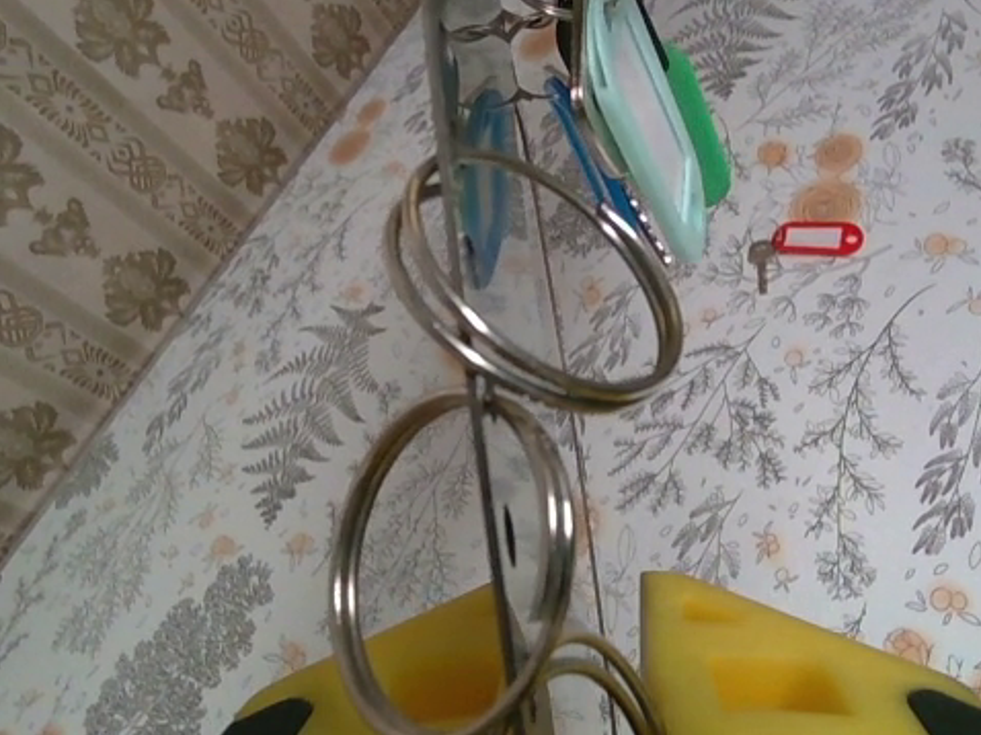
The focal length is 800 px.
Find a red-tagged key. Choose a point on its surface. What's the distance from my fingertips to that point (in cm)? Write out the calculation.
Where the fingertips would meet: pixel (609, 606), depth ~ 9.4 cm
Red-tagged key: pixel (803, 239), depth ~ 43.8 cm
Ahead = object depth - fingertip depth = 43.8 - 9.4 = 34.4 cm
Right of the fingertips ~ 11.3 cm
Down from the fingertips ~ -7.5 cm
Total distance = sqrt(ahead**2 + right**2 + down**2) = sqrt(34.4**2 + 11.3**2 + (-7.5)**2) = 37.0 cm
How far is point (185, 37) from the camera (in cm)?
61.8
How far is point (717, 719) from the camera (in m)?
0.061
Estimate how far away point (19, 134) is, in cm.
53.9
